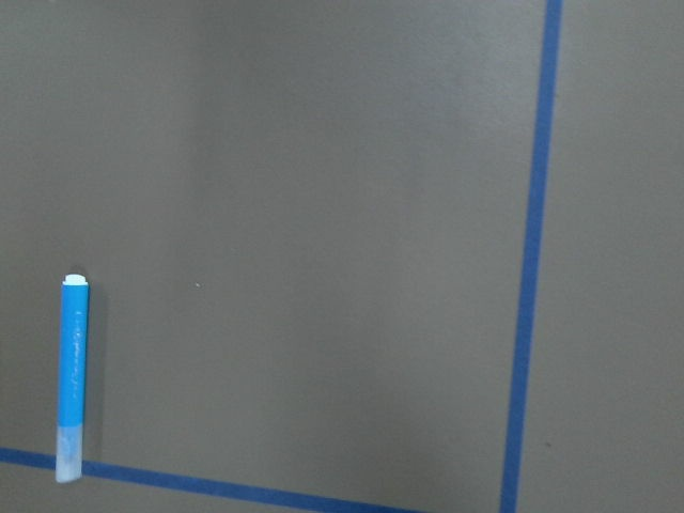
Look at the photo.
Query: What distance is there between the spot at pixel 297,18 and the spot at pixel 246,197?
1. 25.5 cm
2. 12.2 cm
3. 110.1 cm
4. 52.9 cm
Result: 2.
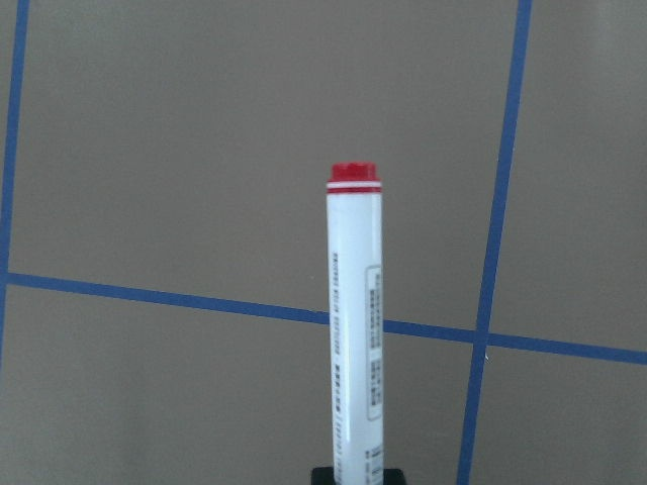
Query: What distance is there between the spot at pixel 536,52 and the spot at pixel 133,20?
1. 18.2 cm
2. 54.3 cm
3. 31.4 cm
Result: 3.
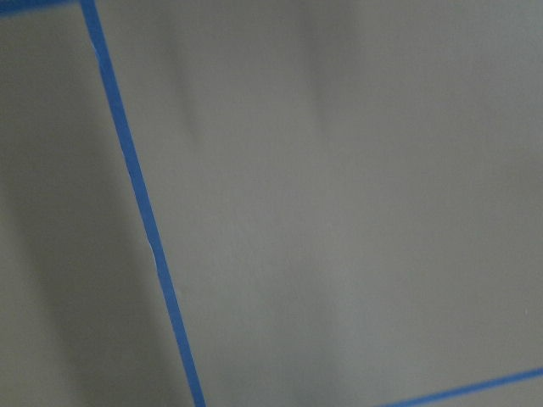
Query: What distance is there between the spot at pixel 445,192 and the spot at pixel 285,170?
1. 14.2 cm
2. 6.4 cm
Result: 1.
